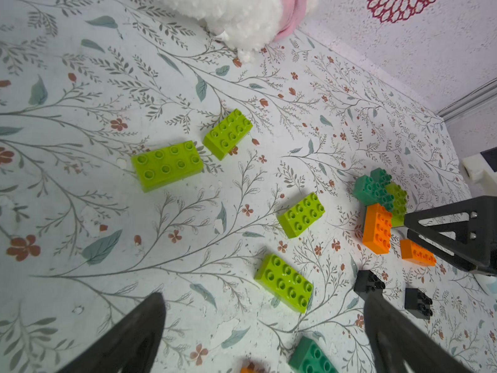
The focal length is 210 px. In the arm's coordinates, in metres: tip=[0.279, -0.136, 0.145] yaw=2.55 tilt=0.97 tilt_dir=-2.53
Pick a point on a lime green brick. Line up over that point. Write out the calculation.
Lime green brick: pixel (282, 281)
Where the gripper would land: (203, 291)
Offset right in the image ≈ 0.079 m
Offset up in the image ≈ 0.008 m
Image right, in the arm's axes = (cos(yaw), sin(yaw)) = (cos(2.55), sin(2.55)) = (-0.830, 0.558)
Image up, in the arm's axes = (-sin(yaw), cos(yaw)) = (-0.558, -0.830)
Move = offset right × image right + offset up × image up = 0.079 × (-0.830, 0.558) + 0.008 × (-0.558, -0.830) = (-0.070, 0.037) m
Target = tip + move = (0.279, -0.136) + (-0.070, 0.037) = (0.209, -0.099) m
Length of the move = √((-0.070)² + 0.037²) = 0.079 m
Lined up already (within 0.02 m)? 0.079 ≥ 0.02, so no
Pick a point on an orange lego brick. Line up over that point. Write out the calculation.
Orange lego brick: pixel (378, 220)
Where the gripper would land: (203, 291)
Offset right in the image ≈ 0.243 m
Offset up in the image ≈ 0.086 m
Image right, in the arm's axes = (cos(yaw), sin(yaw)) = (cos(2.55), sin(2.55)) = (-0.830, 0.558)
Image up, in the arm's axes = (-sin(yaw), cos(yaw)) = (-0.558, -0.830)
Move = offset right × image right + offset up × image up = 0.243 × (-0.830, 0.558) + 0.086 × (-0.558, -0.830) = (-0.250, 0.064) m
Target = tip + move = (0.279, -0.136) + (-0.250, 0.064) = (0.029, -0.072) m
Length of the move = √((-0.250)² + 0.064²) = 0.258 m
Lined up already (within 0.02 m)? 0.258 ≥ 0.02, so no
